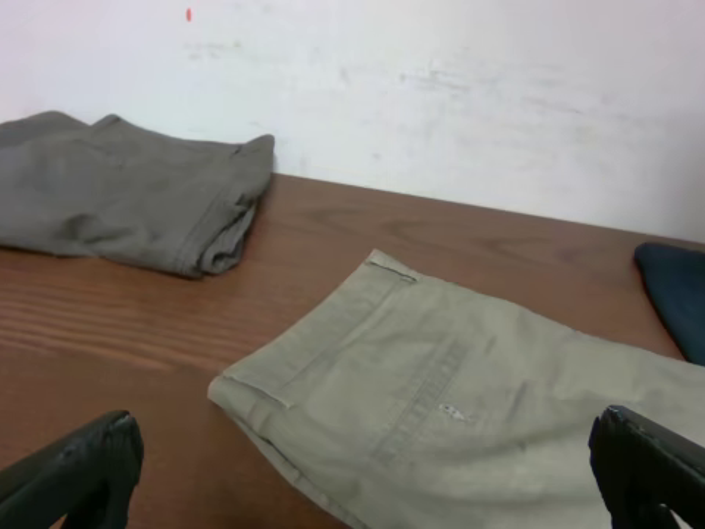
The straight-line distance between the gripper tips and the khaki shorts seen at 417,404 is 23.4 centimetres.
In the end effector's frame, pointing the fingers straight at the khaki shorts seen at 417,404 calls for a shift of 3.4 centimetres to the right and 15.2 centimetres down.
